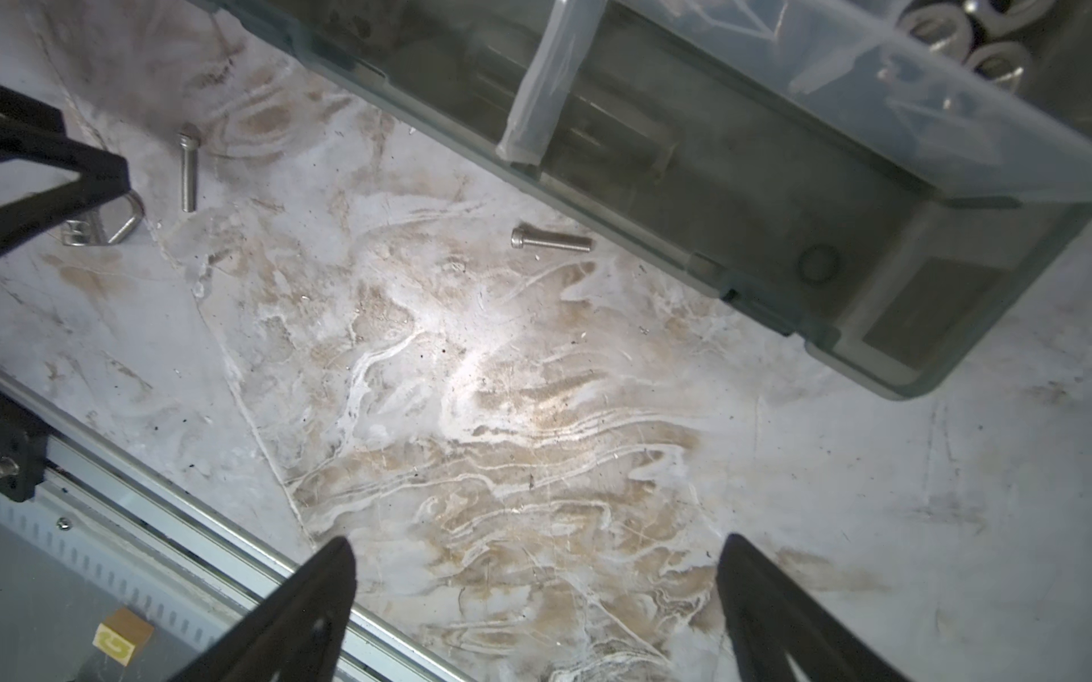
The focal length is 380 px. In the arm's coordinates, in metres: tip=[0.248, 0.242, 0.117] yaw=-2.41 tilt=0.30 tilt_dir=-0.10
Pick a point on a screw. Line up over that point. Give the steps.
Screw: pixel (187, 136)
Going straight down, the gripper lands at: (575, 394)
Gap right in the image ≈ -0.192 m
Gap up in the image ≈ 0.117 m
Image right, in the arm's axes = (cos(yaw), sin(yaw)) = (cos(-2.41), sin(-2.41)) = (-0.744, -0.668)
Image up, in the arm's axes = (-sin(yaw), cos(yaw)) = (0.668, -0.744)
Move = gap right × image right + gap up × image up = -0.192 × (-0.744, -0.668) + 0.117 × (0.668, -0.744) = (0.221, 0.041) m
Goal = tip + move = (0.248, 0.242) + (0.221, 0.041) = (0.469, 0.283) m
Distance to move = √(0.221² + 0.041²) = 0.225 m
Lined up before moving (within 0.02 m)? 0.225 ≥ 0.02, so no
